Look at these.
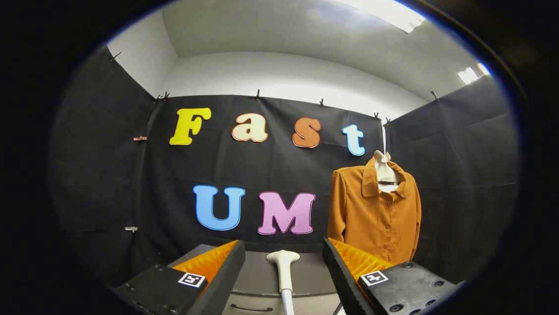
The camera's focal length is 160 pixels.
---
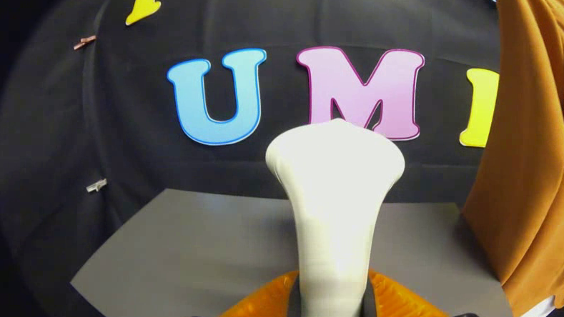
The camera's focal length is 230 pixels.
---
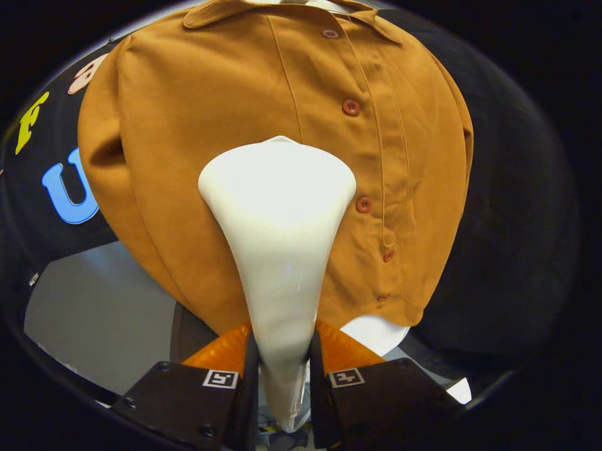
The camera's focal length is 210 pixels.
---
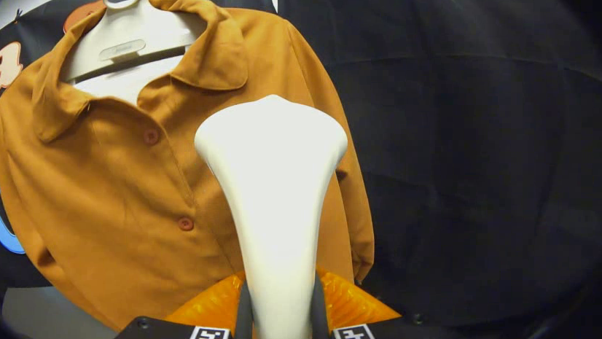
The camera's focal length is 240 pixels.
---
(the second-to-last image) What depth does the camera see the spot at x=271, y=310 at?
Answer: 10.1 cm
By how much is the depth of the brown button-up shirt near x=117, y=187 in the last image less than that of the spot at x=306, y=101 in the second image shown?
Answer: 47.7 cm
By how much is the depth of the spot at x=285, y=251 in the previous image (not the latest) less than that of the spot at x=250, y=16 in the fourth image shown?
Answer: 11.8 cm
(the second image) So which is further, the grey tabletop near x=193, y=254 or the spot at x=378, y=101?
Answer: the spot at x=378, y=101
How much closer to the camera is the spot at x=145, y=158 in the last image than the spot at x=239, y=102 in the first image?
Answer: 94.3 cm
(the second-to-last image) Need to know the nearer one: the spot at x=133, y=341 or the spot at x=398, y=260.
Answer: the spot at x=133, y=341
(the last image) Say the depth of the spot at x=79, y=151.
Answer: 14.6 cm
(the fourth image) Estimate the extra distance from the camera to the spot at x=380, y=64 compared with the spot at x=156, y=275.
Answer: 42.0 cm
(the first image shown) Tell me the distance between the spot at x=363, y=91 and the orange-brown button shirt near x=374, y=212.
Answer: 165.8 cm
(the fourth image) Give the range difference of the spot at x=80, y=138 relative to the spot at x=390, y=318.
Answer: 6.6 cm
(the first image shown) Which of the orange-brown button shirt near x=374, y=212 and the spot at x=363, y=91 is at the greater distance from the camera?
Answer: the spot at x=363, y=91
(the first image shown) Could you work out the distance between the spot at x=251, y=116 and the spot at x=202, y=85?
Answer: 68.7 cm
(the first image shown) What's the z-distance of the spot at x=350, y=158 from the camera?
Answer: 114.3 cm
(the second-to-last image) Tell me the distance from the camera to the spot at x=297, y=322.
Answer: 10.2 cm
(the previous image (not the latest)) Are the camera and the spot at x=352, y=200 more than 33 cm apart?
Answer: no
